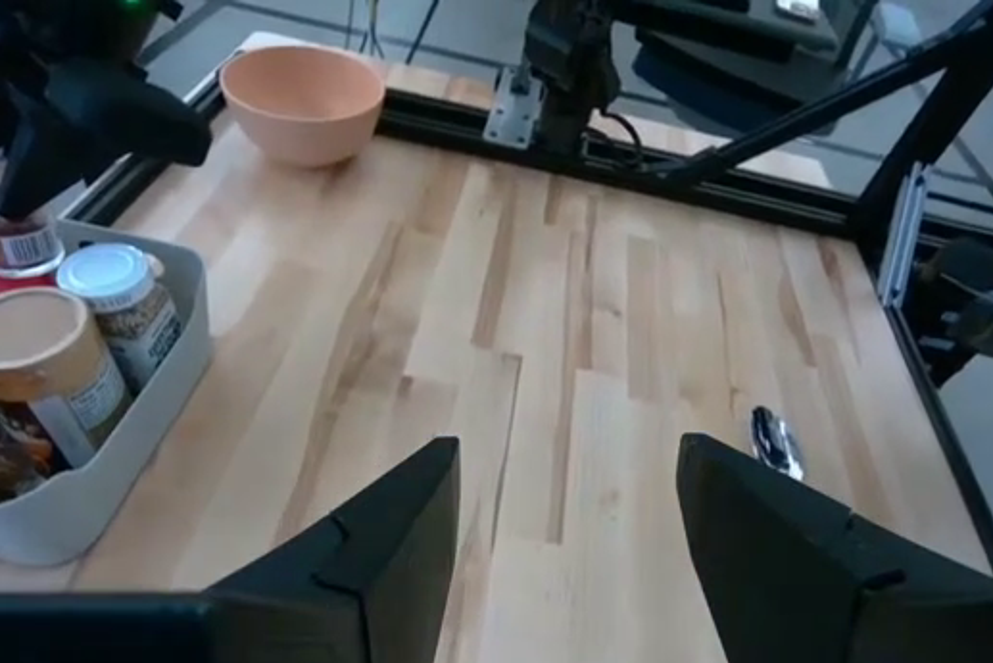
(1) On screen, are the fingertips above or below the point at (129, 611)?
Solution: above
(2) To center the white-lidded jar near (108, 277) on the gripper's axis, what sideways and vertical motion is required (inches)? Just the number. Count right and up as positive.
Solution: -9.2, -0.9
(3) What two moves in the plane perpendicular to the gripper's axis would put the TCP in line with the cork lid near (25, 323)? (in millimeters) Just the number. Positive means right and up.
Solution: -254, -36
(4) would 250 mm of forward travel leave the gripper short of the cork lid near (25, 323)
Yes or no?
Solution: no
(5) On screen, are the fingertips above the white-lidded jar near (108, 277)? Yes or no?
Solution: no
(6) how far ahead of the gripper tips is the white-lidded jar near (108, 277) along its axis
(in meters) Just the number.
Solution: 0.234
